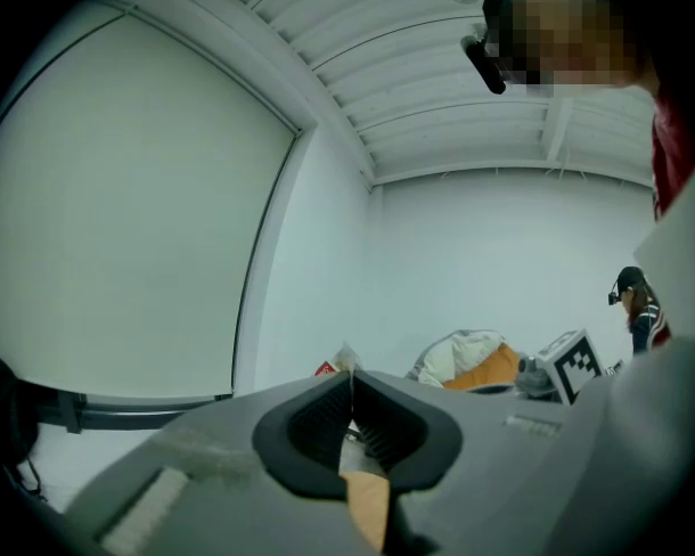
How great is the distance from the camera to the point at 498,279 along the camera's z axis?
1.142m

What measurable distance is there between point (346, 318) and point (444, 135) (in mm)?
1966

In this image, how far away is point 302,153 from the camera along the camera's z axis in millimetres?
1043

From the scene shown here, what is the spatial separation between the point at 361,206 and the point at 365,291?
0.865m

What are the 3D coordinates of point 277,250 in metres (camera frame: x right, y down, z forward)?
(-0.366, -0.147, 0.855)

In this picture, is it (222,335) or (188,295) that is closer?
(188,295)

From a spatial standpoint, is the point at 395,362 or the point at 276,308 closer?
the point at 276,308

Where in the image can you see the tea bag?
[343, 360]

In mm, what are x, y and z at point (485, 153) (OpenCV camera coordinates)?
(1362, -1234, 1203)

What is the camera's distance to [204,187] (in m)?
0.666

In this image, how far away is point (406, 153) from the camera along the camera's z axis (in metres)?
1.569

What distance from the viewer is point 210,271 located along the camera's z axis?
72.0 centimetres

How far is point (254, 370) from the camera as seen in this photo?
70.9cm

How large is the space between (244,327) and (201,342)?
23.6 centimetres

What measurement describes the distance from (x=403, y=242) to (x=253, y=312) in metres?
1.417

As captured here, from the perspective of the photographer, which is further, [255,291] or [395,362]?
[395,362]

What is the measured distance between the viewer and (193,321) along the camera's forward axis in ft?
2.078

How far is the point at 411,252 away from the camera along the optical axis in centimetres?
155.5
